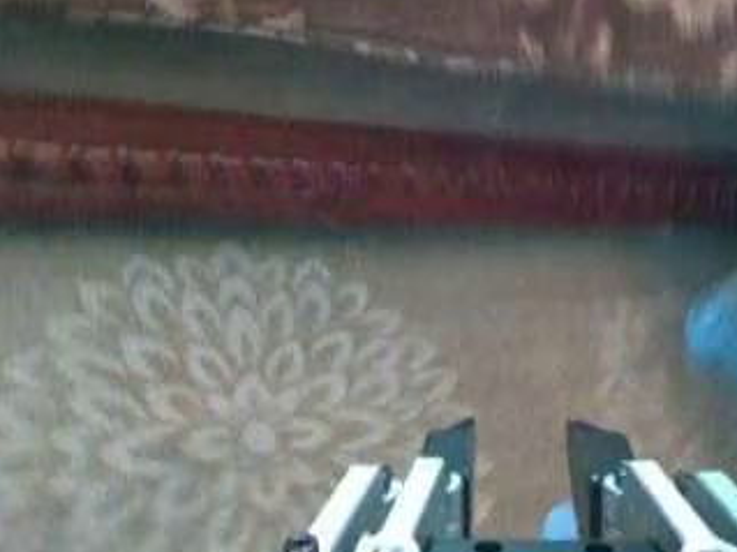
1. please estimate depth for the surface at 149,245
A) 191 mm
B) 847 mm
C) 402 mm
B
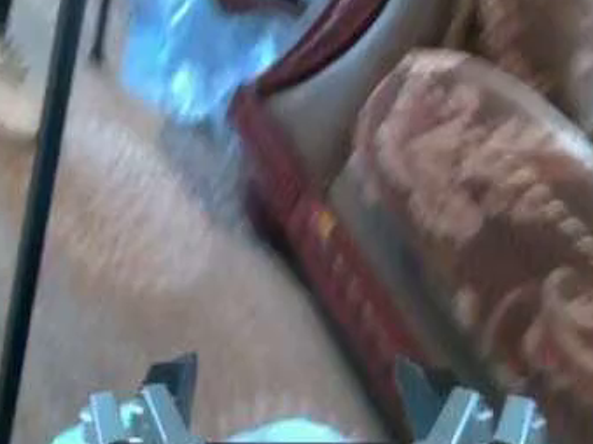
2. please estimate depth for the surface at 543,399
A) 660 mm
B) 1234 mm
A
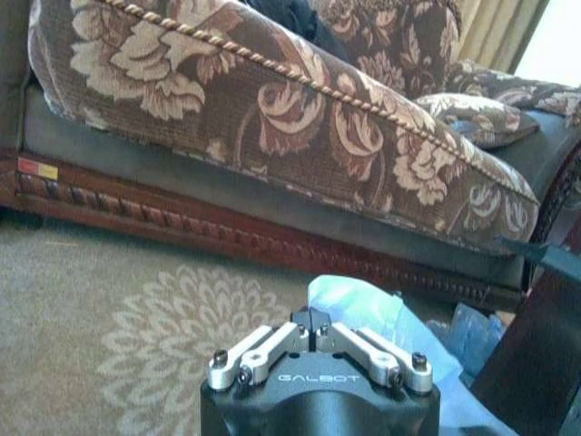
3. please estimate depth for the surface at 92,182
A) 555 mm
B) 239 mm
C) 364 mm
A
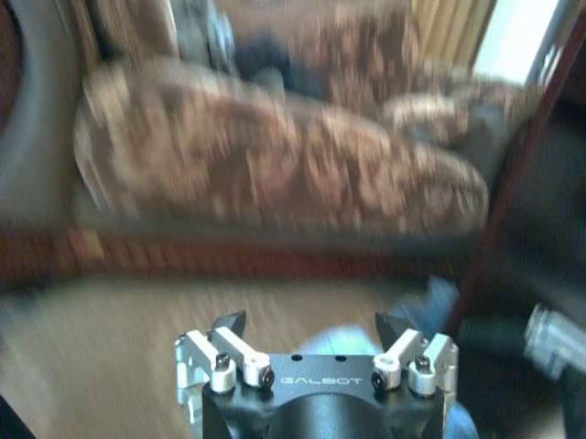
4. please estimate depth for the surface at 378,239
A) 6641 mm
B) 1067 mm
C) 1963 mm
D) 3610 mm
B
